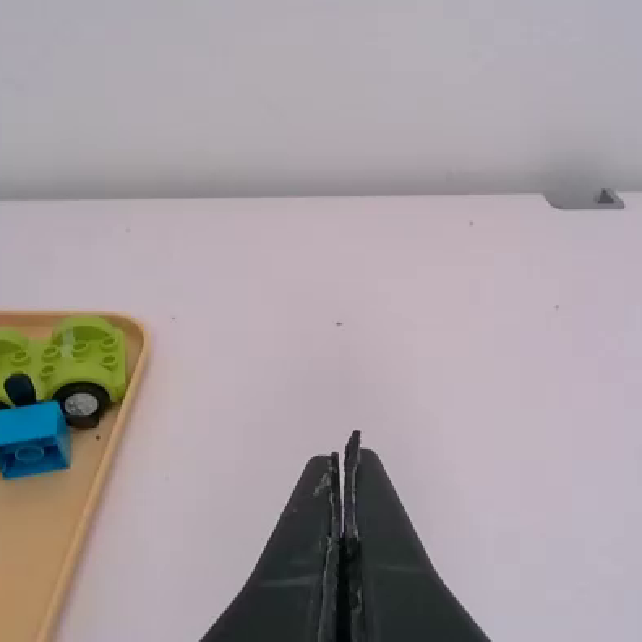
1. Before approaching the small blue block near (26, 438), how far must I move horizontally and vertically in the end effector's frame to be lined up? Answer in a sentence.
The sideways and vertical offset from the gripper's axis to the small blue block near (26, 438) is 14.2 cm to the left and 13.4 cm down.
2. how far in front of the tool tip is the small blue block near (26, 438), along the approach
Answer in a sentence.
The approach-axis offset between the TCP and the small blue block near (26, 438) is 15.9 cm.
